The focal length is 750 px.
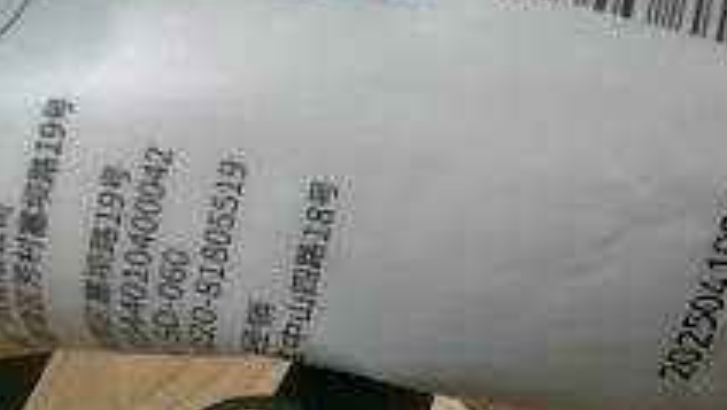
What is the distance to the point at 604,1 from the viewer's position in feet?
0.191

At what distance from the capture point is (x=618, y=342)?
6.1cm

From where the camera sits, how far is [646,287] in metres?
0.059

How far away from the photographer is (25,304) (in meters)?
0.066

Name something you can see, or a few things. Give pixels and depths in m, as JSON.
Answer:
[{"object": "pouch", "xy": [346, 139], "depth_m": 0.060}]

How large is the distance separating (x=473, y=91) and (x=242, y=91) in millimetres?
18

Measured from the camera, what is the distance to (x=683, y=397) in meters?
0.064

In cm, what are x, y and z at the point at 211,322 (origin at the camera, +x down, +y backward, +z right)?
(1.0, -6.4, -1.2)

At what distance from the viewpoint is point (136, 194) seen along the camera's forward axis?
62mm

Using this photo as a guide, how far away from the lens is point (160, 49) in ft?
0.211

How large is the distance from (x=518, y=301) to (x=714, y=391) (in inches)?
0.88

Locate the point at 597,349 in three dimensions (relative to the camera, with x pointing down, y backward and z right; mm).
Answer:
(12, -61, 20)

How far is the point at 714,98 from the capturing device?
0.056m

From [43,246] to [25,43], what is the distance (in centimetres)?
1.7

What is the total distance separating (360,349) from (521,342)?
1.3cm
